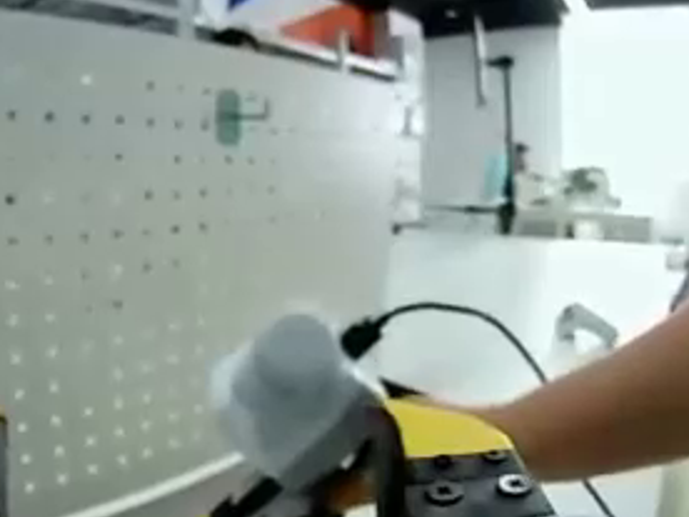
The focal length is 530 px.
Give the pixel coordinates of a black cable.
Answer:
(475, 313)

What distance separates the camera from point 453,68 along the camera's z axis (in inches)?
189.71

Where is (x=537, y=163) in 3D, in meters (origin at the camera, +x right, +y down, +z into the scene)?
(1.921, -0.819, 4.896)

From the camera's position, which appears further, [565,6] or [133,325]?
[565,6]

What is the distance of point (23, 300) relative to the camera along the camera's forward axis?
28.3 cm

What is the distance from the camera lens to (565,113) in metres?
4.762

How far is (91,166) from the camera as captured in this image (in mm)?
307

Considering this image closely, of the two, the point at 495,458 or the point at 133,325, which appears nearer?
the point at 495,458

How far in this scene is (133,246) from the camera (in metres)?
0.345

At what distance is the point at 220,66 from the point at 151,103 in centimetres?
7.5

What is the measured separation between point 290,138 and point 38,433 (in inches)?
12.63

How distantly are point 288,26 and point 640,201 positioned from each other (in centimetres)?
356.0

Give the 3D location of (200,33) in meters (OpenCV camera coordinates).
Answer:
(-0.755, -1.234, 2.658)

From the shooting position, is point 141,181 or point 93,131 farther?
point 141,181

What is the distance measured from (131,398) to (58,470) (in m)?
0.078

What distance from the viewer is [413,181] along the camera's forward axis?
193.60 inches

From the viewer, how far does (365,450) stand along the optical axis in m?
0.245

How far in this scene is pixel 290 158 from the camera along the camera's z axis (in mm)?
470
